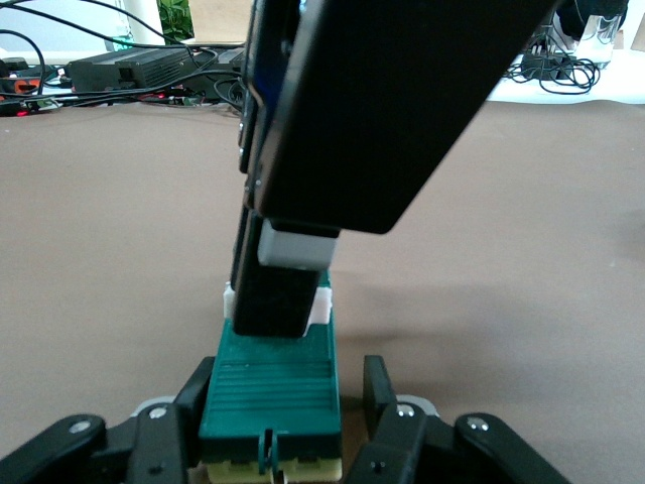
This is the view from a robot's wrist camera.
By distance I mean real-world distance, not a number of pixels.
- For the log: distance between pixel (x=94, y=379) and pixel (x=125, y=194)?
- 19.8 cm
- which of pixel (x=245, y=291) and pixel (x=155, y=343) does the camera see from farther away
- pixel (x=155, y=343)
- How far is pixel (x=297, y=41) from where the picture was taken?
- 8.1 cm
